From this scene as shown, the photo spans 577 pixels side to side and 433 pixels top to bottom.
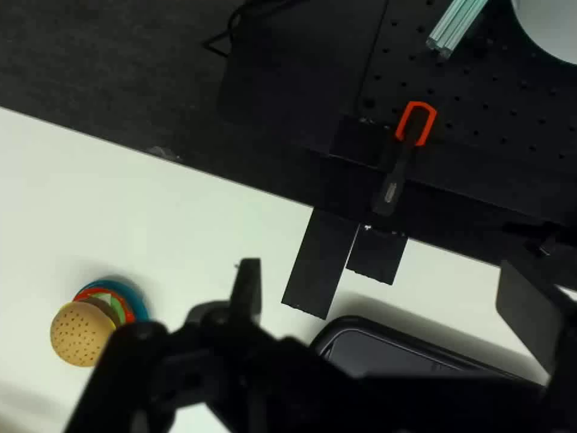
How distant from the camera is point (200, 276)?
49.4cm

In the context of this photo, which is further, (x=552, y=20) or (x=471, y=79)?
(x=471, y=79)

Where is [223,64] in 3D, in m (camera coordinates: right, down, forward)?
(-0.208, -0.484, 1.408)

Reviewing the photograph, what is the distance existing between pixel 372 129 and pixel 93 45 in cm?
136.8

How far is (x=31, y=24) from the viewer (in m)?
1.527

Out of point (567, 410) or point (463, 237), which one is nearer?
point (567, 410)

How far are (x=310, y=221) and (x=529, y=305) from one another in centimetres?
33.8

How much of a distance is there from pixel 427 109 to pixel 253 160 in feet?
3.331

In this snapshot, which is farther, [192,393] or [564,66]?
[564,66]

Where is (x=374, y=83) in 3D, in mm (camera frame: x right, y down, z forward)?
(85, -130, 432)

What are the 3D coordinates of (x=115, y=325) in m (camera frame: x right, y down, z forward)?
(-0.182, 0.115, 0.467)

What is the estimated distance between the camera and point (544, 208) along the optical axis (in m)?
0.417

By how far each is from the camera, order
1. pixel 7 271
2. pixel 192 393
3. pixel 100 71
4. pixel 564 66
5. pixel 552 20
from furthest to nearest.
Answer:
pixel 100 71 > pixel 7 271 > pixel 564 66 > pixel 552 20 > pixel 192 393

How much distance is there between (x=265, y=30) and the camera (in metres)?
0.457

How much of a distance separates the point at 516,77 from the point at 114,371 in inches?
16.96

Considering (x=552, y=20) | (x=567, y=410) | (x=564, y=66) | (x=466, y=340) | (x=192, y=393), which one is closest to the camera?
(x=567, y=410)

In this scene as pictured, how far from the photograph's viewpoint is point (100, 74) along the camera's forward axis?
1.487m

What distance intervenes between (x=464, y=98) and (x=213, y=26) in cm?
117.9

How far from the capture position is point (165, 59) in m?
1.442

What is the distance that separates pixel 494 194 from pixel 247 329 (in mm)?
380

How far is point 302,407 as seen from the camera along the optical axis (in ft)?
0.265

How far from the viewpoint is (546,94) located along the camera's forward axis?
40.3cm

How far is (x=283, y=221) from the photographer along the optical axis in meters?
0.476
